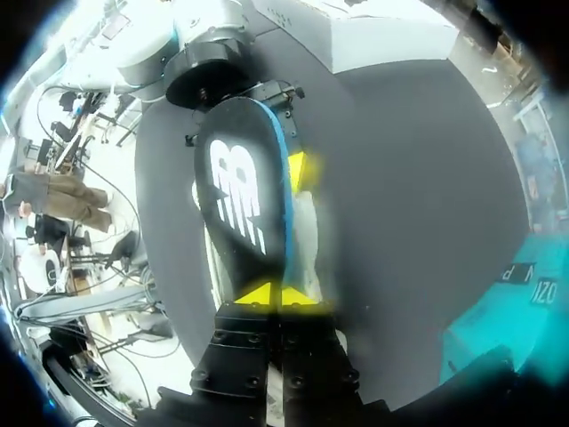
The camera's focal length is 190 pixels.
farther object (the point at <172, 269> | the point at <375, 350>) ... point at <172, 269>
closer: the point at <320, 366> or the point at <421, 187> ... point at <320, 366>
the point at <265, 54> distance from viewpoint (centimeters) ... 23.6
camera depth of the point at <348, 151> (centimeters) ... 19.6
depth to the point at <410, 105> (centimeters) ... 17.7
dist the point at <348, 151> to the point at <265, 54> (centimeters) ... 23.3
